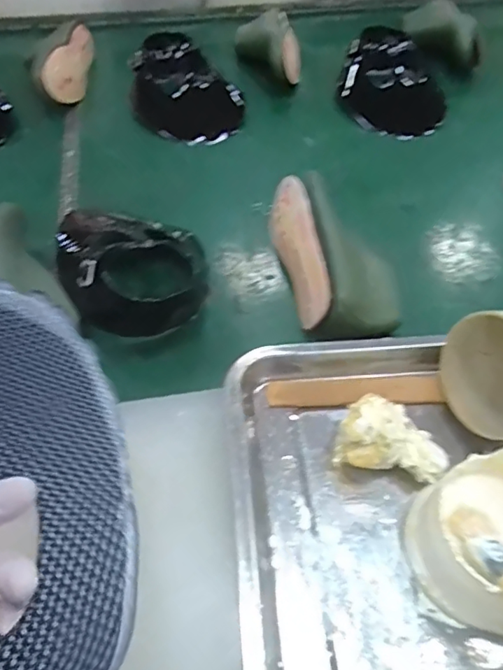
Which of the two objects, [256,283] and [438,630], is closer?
[438,630]

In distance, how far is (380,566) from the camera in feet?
1.123

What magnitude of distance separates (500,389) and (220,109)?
0.541 meters

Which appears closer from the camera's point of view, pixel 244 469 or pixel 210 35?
pixel 244 469

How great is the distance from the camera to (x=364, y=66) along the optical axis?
808 millimetres

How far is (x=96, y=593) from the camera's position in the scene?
0.244m

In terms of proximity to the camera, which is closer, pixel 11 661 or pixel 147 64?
pixel 11 661

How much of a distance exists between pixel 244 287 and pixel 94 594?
0.367 metres

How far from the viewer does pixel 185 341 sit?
533 mm

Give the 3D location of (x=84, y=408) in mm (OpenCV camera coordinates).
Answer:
(-95, 41, 297)

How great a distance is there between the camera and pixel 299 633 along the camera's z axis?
322 mm

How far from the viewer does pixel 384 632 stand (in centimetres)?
32.1

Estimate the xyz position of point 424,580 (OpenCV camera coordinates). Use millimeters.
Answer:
(108, 153, 328)

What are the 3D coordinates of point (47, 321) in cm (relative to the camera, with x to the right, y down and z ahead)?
(-11.4, -0.8, 29.1)

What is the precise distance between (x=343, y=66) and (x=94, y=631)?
2.703ft

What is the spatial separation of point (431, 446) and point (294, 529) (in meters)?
0.114

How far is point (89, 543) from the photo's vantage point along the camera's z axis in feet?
0.852

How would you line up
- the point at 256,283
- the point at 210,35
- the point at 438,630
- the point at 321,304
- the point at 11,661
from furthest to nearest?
the point at 210,35 > the point at 256,283 > the point at 321,304 > the point at 438,630 > the point at 11,661

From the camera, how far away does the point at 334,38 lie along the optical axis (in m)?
1.019

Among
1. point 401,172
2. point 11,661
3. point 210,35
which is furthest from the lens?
point 210,35

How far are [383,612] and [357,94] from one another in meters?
0.711

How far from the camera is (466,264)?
595 mm

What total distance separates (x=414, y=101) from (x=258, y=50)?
24.8 centimetres
